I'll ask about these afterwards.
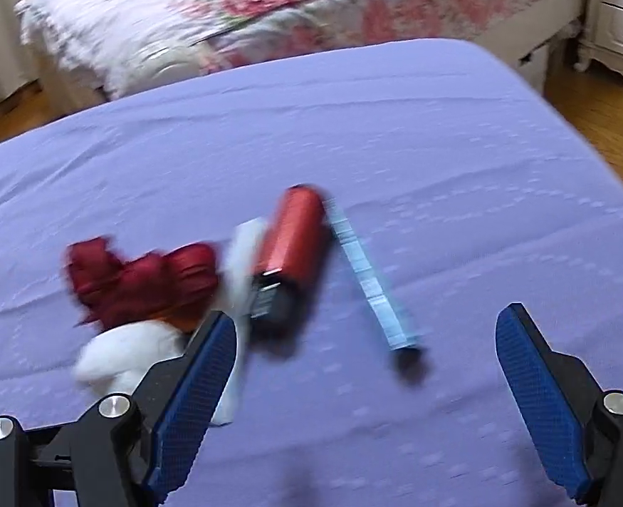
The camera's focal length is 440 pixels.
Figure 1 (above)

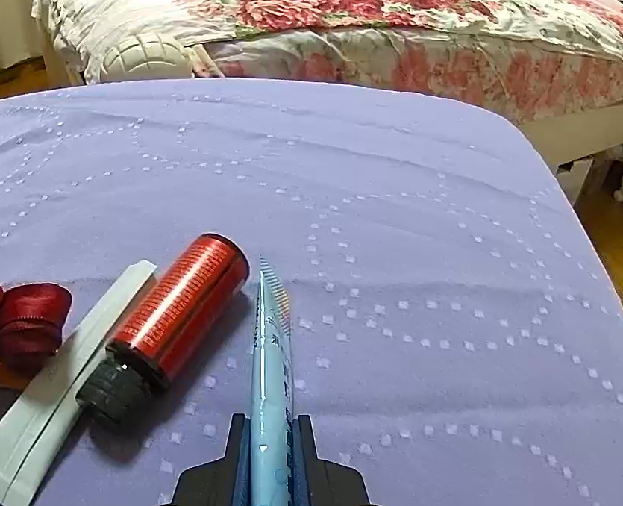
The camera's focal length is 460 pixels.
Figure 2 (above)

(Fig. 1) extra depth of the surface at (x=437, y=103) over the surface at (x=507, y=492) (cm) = 15.3
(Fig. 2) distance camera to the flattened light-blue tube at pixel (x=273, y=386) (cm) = 11.5
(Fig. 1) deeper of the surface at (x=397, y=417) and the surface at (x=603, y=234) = surface at (x=603, y=234)
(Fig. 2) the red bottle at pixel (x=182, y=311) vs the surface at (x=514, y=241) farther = surface at (x=514, y=241)
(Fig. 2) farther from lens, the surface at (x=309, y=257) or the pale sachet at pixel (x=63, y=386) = surface at (x=309, y=257)
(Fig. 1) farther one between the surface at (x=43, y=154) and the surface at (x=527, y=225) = surface at (x=43, y=154)
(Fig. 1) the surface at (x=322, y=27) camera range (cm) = 57.2
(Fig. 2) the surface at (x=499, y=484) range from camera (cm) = 11.5
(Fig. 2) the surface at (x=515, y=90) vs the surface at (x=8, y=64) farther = surface at (x=8, y=64)
